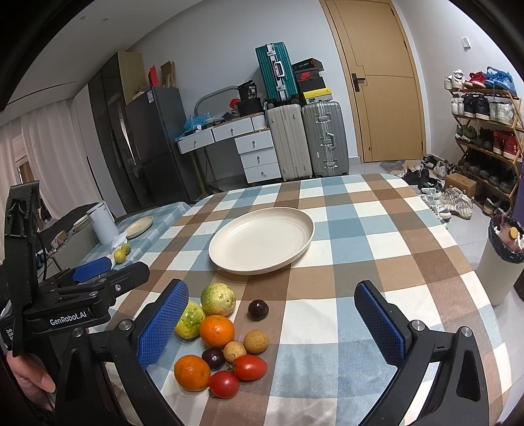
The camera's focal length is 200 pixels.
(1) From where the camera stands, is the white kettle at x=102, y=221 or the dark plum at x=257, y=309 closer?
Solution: The dark plum
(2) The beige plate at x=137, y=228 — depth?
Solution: 871 millimetres
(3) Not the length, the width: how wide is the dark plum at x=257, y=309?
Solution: 27 millimetres
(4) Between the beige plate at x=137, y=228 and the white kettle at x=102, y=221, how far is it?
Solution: 278 millimetres
